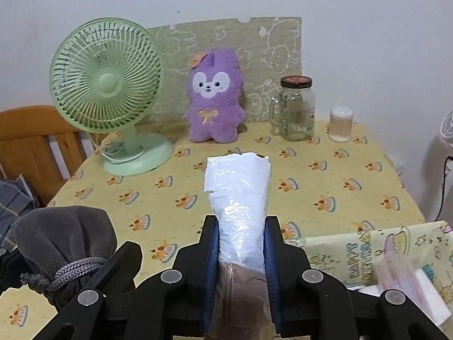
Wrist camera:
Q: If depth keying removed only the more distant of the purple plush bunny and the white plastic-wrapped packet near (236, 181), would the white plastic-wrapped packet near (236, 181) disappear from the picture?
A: no
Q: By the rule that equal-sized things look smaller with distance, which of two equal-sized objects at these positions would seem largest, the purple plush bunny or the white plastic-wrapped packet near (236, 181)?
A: the white plastic-wrapped packet
